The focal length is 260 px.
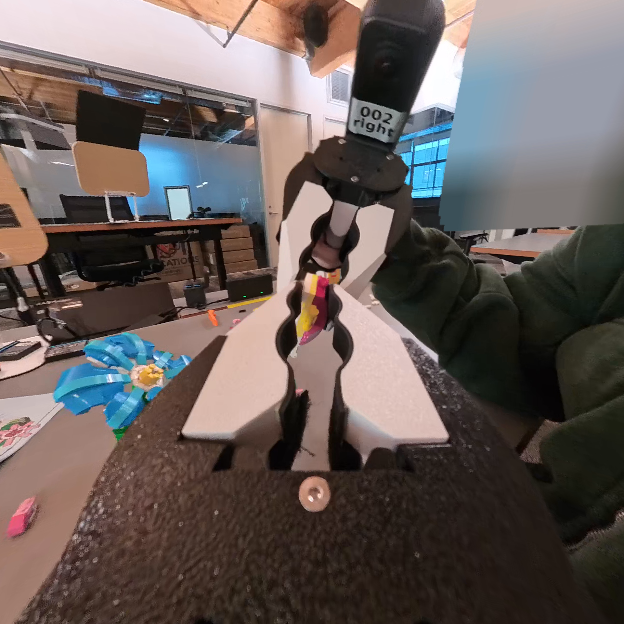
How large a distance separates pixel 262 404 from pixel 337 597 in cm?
4.0

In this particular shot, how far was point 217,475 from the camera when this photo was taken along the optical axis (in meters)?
0.052

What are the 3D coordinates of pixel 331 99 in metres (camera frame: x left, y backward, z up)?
(-0.317, -4.364, 3.535)

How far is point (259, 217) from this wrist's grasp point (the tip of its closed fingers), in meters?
4.541

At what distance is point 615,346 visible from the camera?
186 mm

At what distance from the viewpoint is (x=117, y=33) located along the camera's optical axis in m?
2.739

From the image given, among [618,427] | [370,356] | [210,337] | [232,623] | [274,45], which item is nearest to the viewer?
[232,623]

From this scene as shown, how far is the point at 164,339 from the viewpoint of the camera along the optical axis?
0.493m

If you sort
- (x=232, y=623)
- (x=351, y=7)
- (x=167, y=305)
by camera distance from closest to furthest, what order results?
(x=232, y=623), (x=167, y=305), (x=351, y=7)

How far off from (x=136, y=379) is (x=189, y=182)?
415.5 cm

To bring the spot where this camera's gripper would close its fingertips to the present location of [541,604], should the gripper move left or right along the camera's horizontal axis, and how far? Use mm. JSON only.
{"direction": "right", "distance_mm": 33}

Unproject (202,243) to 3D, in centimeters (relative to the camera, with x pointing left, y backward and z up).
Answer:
(169.3, -404.0, 106.1)

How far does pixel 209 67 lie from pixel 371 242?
4.522 metres

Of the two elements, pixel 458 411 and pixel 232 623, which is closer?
pixel 232 623

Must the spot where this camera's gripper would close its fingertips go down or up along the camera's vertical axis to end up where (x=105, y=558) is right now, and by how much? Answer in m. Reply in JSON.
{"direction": "down", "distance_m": 0.055}

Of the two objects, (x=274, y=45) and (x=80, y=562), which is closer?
(x=80, y=562)

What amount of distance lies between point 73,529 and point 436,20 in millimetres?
395

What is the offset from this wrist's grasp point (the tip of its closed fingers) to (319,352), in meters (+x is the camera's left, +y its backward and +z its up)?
(-0.012, -0.279, -0.082)

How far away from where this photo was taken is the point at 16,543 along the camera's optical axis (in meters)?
0.186

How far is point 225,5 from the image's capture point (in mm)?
3135

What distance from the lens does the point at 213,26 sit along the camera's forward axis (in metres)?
3.182

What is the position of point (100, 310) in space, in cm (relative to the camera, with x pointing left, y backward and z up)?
(47.8, -59.1, 0.4)

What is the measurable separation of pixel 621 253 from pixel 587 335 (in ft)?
0.221

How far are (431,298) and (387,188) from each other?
141 millimetres

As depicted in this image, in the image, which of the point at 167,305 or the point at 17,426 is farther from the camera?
the point at 167,305

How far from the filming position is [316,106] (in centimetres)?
425.3

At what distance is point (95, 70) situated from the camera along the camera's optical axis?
2.791m
